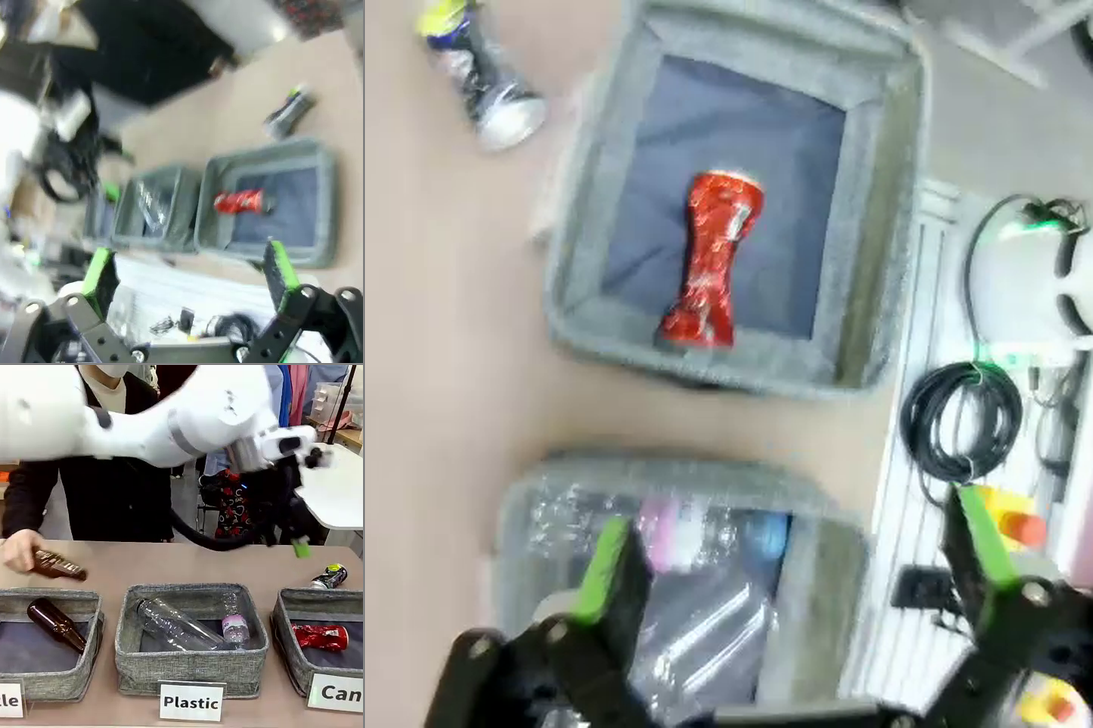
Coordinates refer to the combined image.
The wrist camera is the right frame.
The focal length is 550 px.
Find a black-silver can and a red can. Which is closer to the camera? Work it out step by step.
Black-silver can: pixel (480, 84), depth ~ 29.1 cm
Red can: pixel (710, 258), depth ~ 34.9 cm
Comparison: 29.1 < 34.9
Answer: black-silver can
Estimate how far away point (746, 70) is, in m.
0.391
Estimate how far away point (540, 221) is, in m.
0.356
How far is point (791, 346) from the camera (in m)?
0.408
